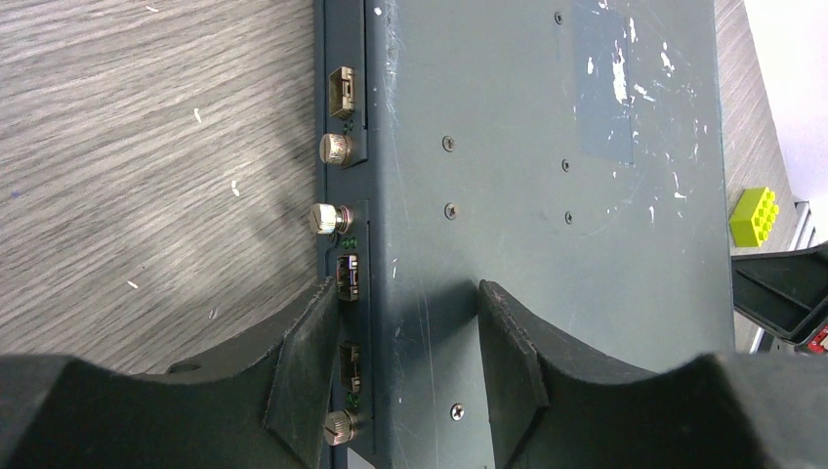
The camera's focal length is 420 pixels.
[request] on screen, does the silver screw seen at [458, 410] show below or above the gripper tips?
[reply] Below.
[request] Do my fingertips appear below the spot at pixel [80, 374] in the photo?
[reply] No.
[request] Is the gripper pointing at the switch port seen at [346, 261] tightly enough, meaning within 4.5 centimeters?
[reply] Yes.
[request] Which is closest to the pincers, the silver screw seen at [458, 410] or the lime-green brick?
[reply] The silver screw.
